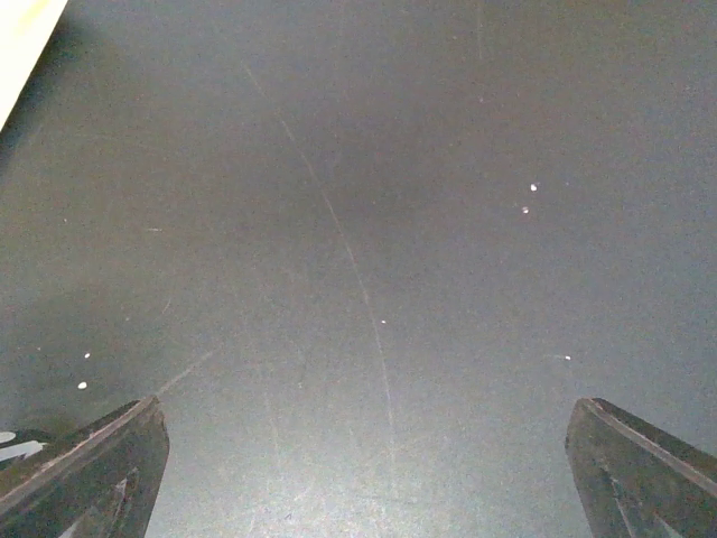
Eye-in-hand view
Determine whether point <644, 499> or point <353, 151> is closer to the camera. point <644, 499>
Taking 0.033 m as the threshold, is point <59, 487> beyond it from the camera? yes
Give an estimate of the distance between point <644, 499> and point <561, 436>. about 0.178 m
